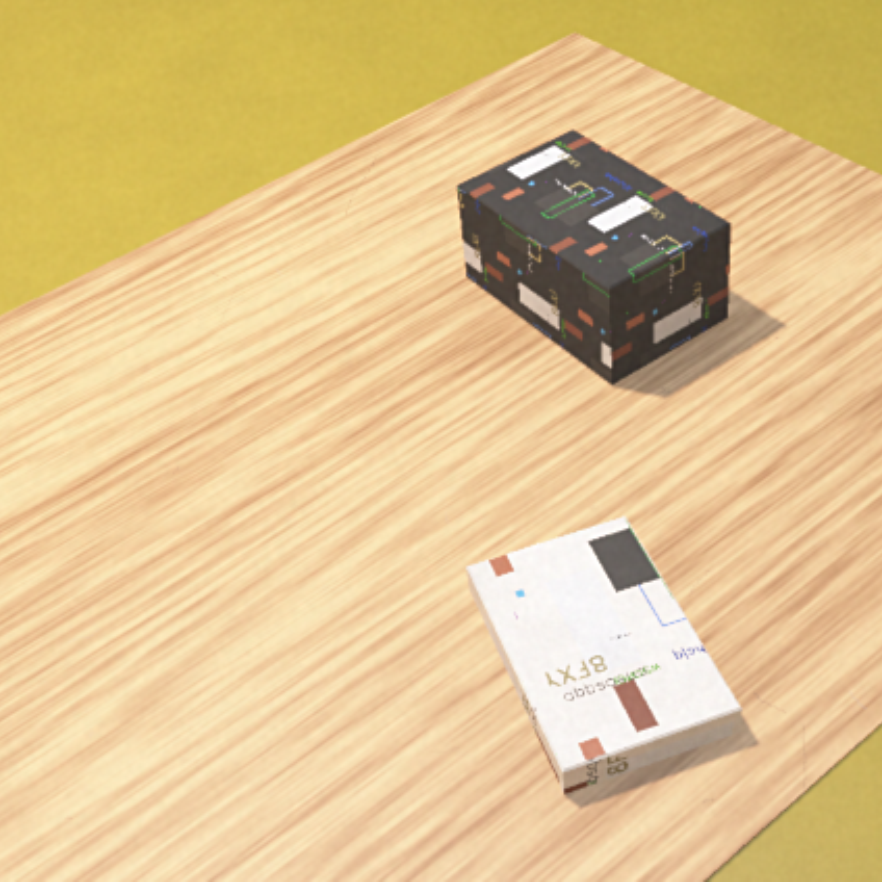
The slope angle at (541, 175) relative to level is 0 degrees.
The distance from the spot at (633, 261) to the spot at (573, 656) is 17 cm.
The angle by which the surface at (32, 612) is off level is 0 degrees.
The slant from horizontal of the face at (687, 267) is 90 degrees.
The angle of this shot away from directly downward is 47 degrees.
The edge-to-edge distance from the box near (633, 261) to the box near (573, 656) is 9 cm.
